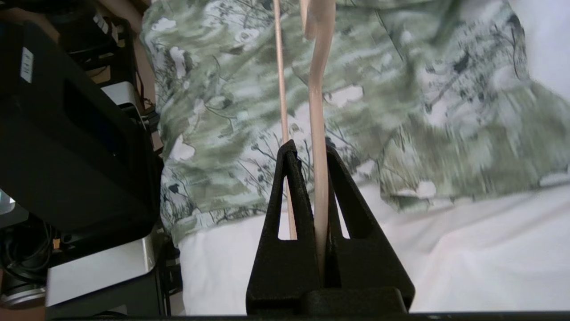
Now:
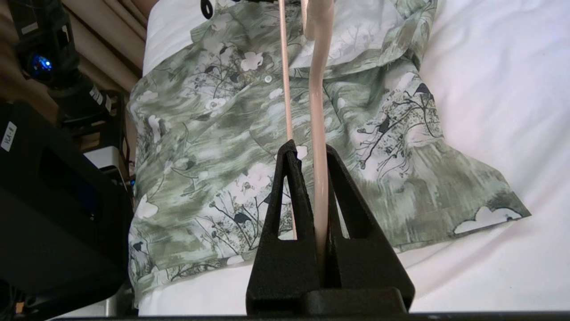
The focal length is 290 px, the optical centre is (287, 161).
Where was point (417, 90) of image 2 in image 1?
[508, 23]
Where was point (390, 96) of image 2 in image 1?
[469, 30]
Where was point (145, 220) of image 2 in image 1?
[182, 161]
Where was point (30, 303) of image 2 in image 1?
[66, 240]
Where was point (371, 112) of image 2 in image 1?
[439, 49]
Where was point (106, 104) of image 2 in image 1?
[112, 33]
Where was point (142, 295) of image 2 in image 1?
[185, 236]
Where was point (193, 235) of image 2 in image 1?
[235, 178]
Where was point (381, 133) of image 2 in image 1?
[456, 74]
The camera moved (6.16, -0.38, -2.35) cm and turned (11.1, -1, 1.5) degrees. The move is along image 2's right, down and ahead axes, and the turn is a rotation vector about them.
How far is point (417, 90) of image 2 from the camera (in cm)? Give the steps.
Same point in image 1: (508, 23)
Lens distortion: small
With the camera's turn undone = (508, 23) rotated by (-11.1, 1, -1.5) degrees = (497, 80)
Disparity in x = 497 - 417 = 80 px
Pixels from centre = 497 - 287 = 210 px
Depth = (focal length · move right - pixels from centre · move ahead) / disparity = (290 · 6.16 - 210 · (-2.35)) / 80 = (1786.4 - (-493.5)) / 80 = 2279.9 / 80 = 28.5 cm
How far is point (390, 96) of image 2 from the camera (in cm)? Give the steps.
Same point in image 1: (469, 30)
Lens distortion: small
With the camera's turn undone = (469, 30) rotated by (-11.1, 1, -1.5) degrees = (461, 88)
Disparity in x = 461 - 390 = 71 px
Pixels from centre = 461 - 287 = 174 px
Depth = (focal length · move right - pixels from centre · move ahead) / disparity = (290 · 6.16 - 174 · (-2.35)) / 71 = (1786.4 - (-408.9)) / 71 = 2195.3 / 71 = 30.9 cm
